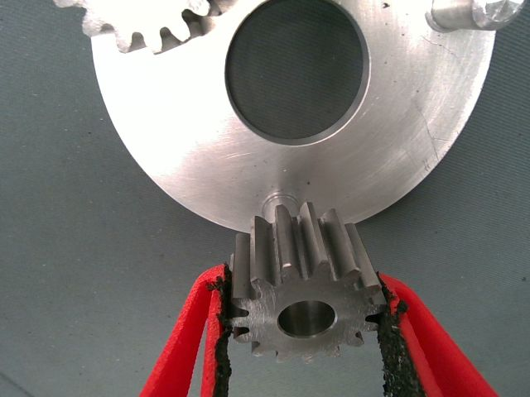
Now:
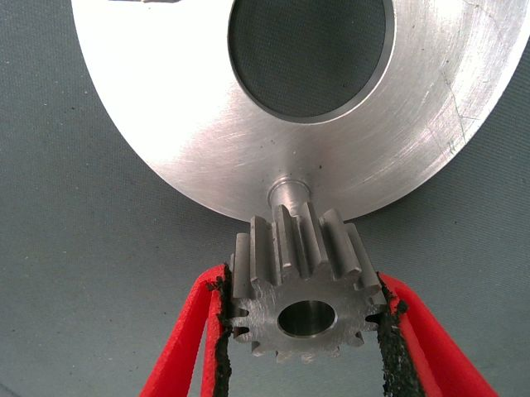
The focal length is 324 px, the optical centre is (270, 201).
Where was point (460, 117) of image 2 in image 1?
[432, 138]
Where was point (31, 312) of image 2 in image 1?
[46, 315]
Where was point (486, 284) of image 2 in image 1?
[468, 289]
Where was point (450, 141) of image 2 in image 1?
[424, 159]
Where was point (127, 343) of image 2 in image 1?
[133, 345]
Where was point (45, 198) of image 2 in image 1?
[63, 211]
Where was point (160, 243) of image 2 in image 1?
[165, 251]
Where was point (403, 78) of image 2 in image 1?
[380, 106]
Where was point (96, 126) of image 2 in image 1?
[109, 148]
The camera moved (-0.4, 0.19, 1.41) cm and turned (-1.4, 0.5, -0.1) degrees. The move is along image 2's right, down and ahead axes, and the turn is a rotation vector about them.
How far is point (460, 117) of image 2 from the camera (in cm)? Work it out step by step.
In image 1: (432, 138)
Lens distortion: small
Without the rotation = (432, 138) rotated by (1.4, -0.5, 0.1) degrees = (429, 130)
Disparity in x = 429 - 460 = -31 px
Pixels from centre = 429 - 270 = 159 px
Depth = (focal length * move right - pixels from centre * move ahead) / disparity = (324 * (-0.4) - 159 * 1.41) / (-31) = (-129.6 - 224.19) / (-31) = -353.79 / (-31) = 11.4 cm
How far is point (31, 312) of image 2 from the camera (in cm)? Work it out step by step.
In image 1: (46, 315)
Lens distortion: small
Without the rotation = (46, 315) rotated by (1.4, -0.5, 0.1) degrees = (43, 306)
Disparity in x = 43 - 31 = 12 px
Pixels from centre = 43 - 270 = -227 px
Depth = (focal length * move right - pixels from centre * move ahead) / disparity = (324 * (-0.4) - (-227) * 1.41) / 12 = (-129.6 - (-320.07)) / 12 = 190.47 / 12 = 15.9 cm
